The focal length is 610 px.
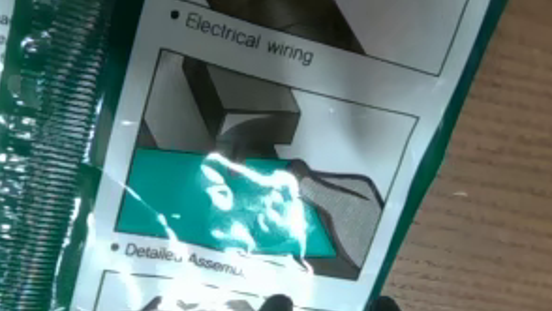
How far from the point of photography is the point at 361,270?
132 millimetres

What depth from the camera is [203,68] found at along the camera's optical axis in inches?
4.31

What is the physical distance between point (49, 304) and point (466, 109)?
0.095m

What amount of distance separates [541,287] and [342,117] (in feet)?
0.250

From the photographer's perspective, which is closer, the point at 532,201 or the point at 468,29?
the point at 468,29

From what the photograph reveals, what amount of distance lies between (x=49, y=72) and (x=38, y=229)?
31mm

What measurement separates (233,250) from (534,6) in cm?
8.0

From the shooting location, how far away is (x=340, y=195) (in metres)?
0.123

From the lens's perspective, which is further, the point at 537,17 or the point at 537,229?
the point at 537,229

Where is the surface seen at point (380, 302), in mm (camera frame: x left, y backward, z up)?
(-15, -89, -21)

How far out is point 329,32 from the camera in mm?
108

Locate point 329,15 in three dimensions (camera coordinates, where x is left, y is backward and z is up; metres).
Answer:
(-0.010, -0.107, 0.025)

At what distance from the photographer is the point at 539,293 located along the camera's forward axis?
0.497 ft

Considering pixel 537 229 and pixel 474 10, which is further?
pixel 537 229

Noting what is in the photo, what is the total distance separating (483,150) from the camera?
5.29 inches

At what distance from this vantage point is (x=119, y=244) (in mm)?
123

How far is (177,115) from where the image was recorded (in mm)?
113

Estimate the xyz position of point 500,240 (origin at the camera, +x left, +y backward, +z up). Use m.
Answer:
(-0.054, -0.144, -0.020)

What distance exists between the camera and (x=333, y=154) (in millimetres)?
119

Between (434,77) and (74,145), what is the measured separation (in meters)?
0.068
